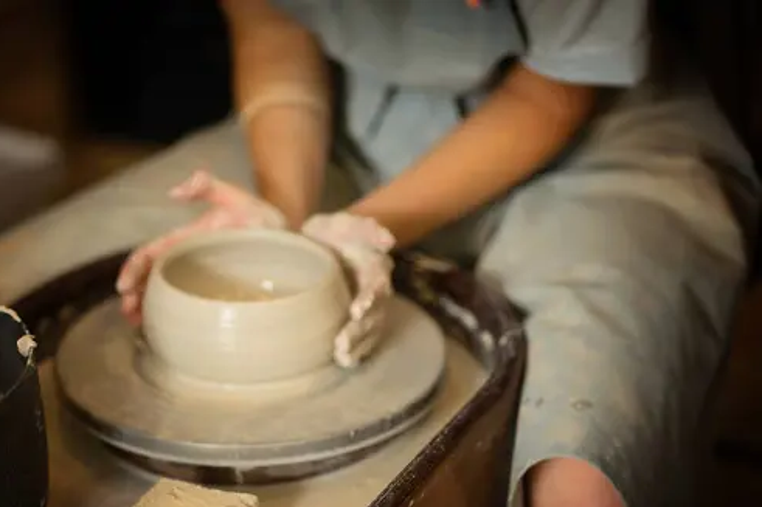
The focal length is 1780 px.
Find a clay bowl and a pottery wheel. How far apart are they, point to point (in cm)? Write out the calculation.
Clay bowl: at (245, 306), depth ~ 133.5 cm
Pottery wheel: at (249, 413), depth ~ 135.3 cm
Gap in the image plane ~ 8.1 cm
Depth gap = 135.3 - 133.5 = 1.8 cm
Distance = sqrt(gap in the image plane**2 + depth gap**2) = sqrt(8.1**2 + 1.8**2) = 8.3 cm
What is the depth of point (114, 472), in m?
1.35
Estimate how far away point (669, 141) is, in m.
1.67
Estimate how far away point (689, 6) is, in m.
1.80
